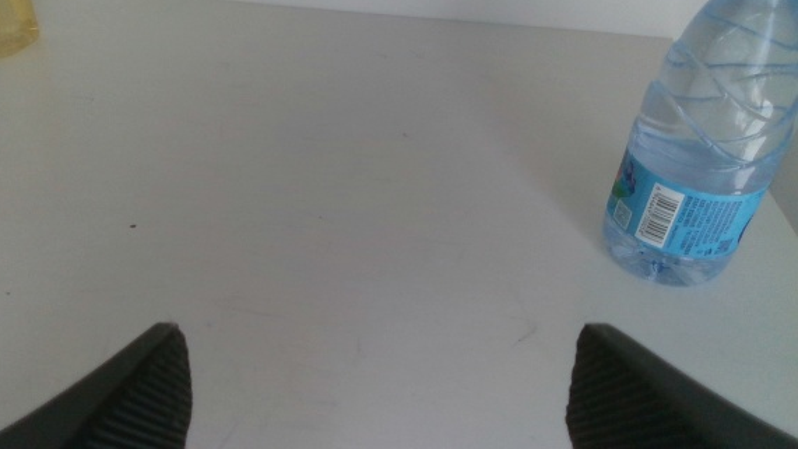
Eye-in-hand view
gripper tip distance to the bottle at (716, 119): 230 mm.
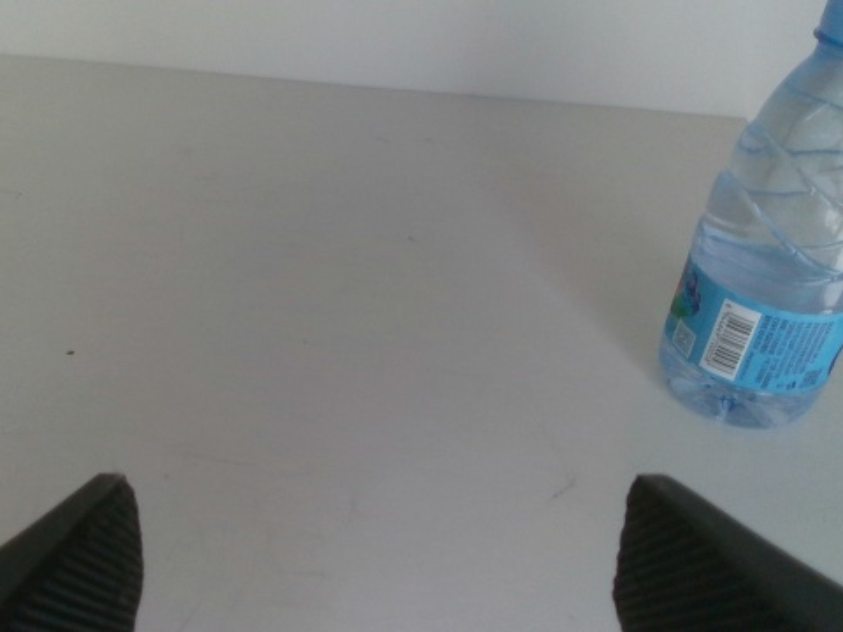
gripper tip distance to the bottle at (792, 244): 231 mm.
